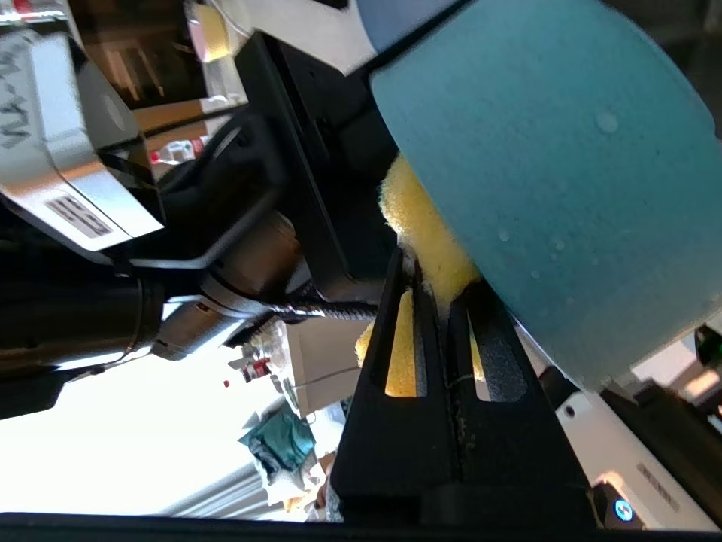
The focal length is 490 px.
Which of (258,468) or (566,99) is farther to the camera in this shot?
(258,468)

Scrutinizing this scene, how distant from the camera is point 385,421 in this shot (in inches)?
3.05

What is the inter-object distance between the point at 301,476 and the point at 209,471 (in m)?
0.697

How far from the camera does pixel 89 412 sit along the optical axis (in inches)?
134.60

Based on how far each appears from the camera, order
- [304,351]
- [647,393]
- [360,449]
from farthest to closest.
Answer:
1. [304,351]
2. [647,393]
3. [360,449]

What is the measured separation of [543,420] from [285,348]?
1628 mm

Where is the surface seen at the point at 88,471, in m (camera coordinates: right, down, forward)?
(-1.870, 1.379, 3.437)

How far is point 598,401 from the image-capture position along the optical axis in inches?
17.25

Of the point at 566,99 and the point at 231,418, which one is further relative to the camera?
the point at 231,418

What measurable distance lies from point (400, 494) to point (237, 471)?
4227 mm

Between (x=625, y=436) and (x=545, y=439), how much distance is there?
16.28 inches

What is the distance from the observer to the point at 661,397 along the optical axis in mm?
508

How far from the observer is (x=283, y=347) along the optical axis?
1.670 meters

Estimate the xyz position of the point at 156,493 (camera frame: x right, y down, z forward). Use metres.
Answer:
(-1.496, 1.627, 3.632)

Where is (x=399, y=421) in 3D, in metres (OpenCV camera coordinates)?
(0.006, 0.024, 0.077)

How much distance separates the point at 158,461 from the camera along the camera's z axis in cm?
361.2

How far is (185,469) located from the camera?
12.126 ft

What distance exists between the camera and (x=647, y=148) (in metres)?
0.088

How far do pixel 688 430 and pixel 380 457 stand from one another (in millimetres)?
538

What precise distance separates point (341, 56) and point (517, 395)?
2.082 feet

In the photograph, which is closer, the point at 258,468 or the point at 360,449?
the point at 360,449

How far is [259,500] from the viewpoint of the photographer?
391.3 centimetres

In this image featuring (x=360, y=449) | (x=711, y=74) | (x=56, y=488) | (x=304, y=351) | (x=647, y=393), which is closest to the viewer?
(x=360, y=449)
